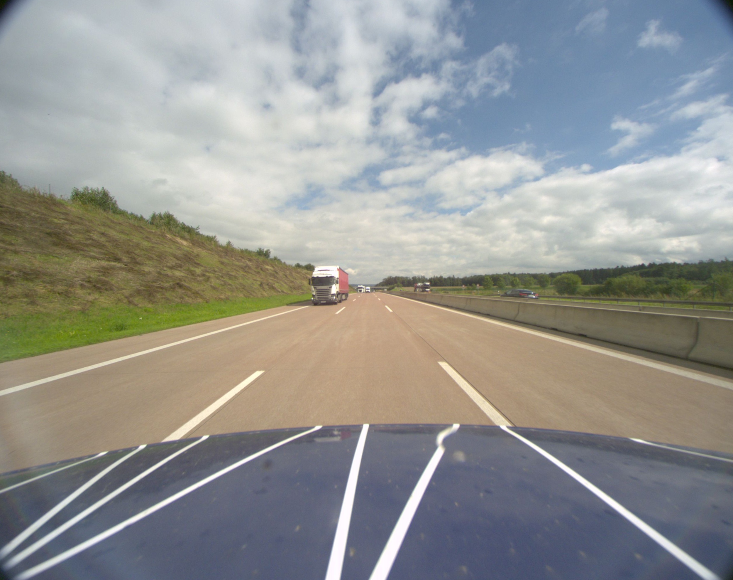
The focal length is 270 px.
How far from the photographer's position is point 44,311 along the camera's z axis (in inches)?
464

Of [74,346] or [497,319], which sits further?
[497,319]

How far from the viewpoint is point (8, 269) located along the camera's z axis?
12.5 meters

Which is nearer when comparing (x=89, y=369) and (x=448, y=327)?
(x=89, y=369)

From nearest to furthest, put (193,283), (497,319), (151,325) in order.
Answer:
1. (497,319)
2. (151,325)
3. (193,283)

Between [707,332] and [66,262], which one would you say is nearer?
[707,332]

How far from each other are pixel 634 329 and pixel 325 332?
8.95m

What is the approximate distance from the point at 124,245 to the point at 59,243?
6283 millimetres

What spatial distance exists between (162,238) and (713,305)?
50944 mm

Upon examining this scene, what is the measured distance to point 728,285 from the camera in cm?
5386

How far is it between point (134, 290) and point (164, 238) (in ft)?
60.5

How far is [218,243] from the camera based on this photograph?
51.3 meters

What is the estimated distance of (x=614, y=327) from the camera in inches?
263

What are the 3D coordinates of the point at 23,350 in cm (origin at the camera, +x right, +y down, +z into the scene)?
(-1129, 200, 881)

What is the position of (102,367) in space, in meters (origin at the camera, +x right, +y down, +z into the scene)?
(-6.28, 1.84, 6.35)

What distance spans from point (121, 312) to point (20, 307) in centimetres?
377

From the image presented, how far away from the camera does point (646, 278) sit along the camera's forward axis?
68801mm

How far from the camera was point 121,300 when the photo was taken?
15.7 meters

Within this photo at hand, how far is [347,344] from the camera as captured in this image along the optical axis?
8.02 meters

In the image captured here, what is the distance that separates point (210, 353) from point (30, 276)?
1350cm

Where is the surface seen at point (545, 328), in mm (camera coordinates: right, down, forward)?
(6077, 1303, 9064)

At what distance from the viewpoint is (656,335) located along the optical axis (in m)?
5.69

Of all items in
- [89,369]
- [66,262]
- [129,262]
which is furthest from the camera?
[129,262]
